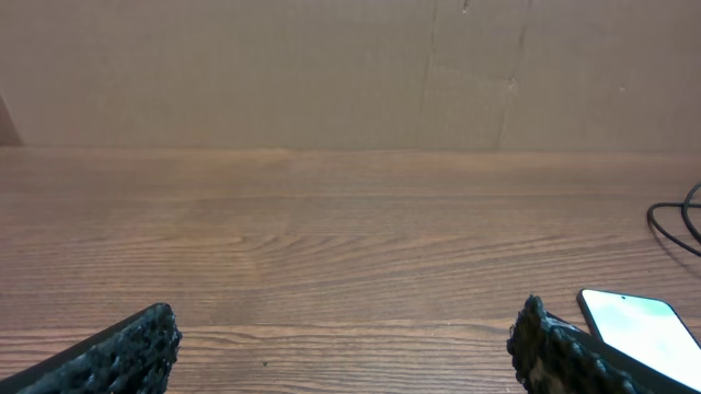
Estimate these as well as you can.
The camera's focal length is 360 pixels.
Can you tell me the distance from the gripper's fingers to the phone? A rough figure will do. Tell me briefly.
The straight-line distance between the gripper tips and the phone is 0.33 meters.

